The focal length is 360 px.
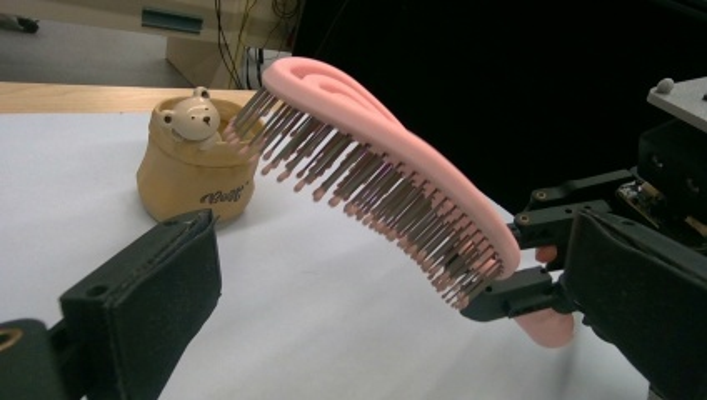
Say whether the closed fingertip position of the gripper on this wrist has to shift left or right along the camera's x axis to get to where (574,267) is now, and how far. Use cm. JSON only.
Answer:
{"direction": "right", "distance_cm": 4.3}

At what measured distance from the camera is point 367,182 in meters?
0.111

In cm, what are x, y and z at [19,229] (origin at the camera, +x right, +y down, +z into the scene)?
(-20.7, 1.8, 22.2)

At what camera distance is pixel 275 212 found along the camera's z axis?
329 millimetres

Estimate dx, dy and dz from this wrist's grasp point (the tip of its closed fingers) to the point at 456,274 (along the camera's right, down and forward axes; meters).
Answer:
(0.029, 0.021, 0.023)

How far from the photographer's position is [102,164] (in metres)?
0.292

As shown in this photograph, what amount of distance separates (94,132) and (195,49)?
5.348 feet

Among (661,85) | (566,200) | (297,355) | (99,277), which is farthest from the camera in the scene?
(297,355)

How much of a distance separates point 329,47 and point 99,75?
3.402 ft

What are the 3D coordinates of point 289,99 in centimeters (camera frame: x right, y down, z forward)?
(-1.7, -2.6, 9.4)

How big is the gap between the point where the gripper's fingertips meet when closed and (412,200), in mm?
12

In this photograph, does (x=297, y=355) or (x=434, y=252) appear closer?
(x=434, y=252)

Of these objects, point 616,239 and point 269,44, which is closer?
point 616,239

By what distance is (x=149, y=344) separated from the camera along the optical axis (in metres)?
0.063

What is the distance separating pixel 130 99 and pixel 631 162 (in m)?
1.146

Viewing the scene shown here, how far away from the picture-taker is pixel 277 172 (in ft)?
1.240

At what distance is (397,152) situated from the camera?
0.323 ft

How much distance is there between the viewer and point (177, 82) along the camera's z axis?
1792mm

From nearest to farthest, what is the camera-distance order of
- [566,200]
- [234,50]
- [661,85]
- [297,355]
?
1. [661,85]
2. [566,200]
3. [297,355]
4. [234,50]

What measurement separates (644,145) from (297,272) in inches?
9.05

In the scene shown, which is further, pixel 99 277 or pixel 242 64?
pixel 242 64

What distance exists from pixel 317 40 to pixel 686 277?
151.9cm

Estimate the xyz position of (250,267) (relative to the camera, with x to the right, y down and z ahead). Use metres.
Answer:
(-0.077, 0.050, 0.269)

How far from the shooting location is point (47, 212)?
23.9 cm

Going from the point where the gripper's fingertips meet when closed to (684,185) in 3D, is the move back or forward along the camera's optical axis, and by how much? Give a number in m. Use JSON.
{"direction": "forward", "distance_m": 0.048}

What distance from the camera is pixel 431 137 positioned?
4.703ft

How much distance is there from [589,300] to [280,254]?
0.782 feet
